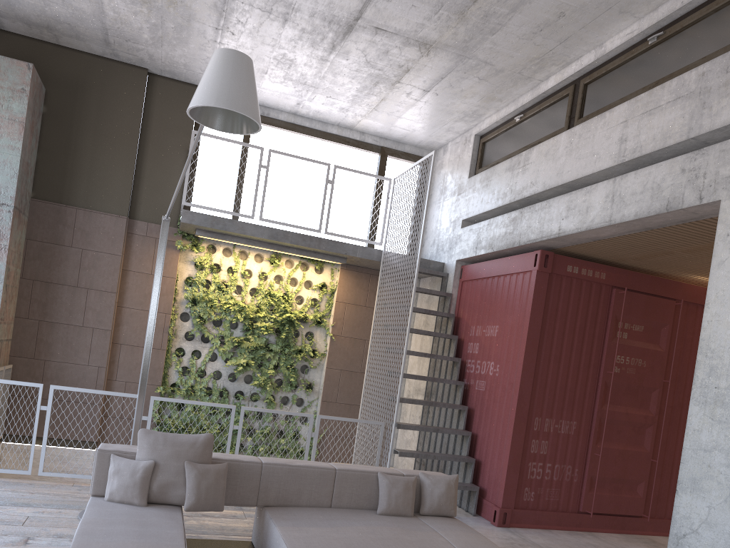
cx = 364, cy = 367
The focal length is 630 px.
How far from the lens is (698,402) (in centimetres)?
449

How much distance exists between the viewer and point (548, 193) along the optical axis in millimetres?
6834

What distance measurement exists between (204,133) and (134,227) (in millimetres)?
1644

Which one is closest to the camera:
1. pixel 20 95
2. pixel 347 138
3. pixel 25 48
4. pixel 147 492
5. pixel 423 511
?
pixel 147 492

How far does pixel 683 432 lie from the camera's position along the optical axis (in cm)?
769

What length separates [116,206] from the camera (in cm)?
829

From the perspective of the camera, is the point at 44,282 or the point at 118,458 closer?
the point at 118,458

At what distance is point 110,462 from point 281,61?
5.33m

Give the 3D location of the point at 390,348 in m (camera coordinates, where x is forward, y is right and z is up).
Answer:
(7.81, 0.32, 0.25)

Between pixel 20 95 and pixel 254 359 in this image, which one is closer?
pixel 20 95

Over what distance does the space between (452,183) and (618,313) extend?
3236mm

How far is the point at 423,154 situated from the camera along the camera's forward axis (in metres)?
9.83

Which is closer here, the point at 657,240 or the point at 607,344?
the point at 657,240

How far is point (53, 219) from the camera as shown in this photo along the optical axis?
8.05 m

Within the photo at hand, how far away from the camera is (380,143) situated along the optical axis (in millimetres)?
9605

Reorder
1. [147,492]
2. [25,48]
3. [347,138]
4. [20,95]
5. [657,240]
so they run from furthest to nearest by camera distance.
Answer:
[347,138] → [25,48] → [20,95] → [657,240] → [147,492]

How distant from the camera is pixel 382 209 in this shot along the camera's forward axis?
971 centimetres

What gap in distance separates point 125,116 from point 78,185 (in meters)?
1.11

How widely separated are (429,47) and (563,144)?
5.81 ft

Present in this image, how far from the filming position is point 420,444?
8937 mm

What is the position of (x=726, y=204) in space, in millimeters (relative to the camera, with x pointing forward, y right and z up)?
(4493, 2595, 1176)

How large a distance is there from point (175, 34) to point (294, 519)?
19.2ft

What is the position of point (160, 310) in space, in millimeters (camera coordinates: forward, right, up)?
(8641, -2823, 795)
